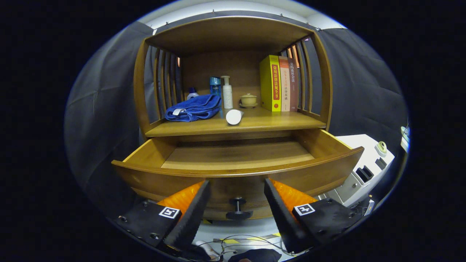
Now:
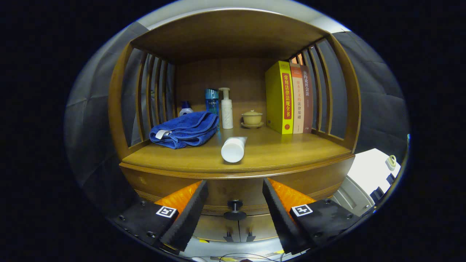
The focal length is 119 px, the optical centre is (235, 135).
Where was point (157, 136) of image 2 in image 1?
[174, 113]
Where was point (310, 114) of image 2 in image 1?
[296, 96]
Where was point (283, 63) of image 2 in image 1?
[272, 57]
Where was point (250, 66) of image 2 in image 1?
[246, 57]
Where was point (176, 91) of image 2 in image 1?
[183, 79]
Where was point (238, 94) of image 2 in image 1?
[236, 80]
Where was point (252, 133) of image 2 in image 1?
[248, 111]
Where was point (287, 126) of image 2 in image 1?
[276, 105]
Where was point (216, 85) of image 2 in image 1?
[218, 74]
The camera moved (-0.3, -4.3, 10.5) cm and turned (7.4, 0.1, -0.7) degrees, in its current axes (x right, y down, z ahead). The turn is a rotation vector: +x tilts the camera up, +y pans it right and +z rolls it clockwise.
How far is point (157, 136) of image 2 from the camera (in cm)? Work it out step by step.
In image 1: (174, 113)
Lens distortion: too large to triangulate
Depth by eye: about 26.2 cm
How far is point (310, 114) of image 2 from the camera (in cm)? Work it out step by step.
In image 1: (296, 96)
Lens distortion: too large to triangulate
Depth by eye: about 34.6 cm
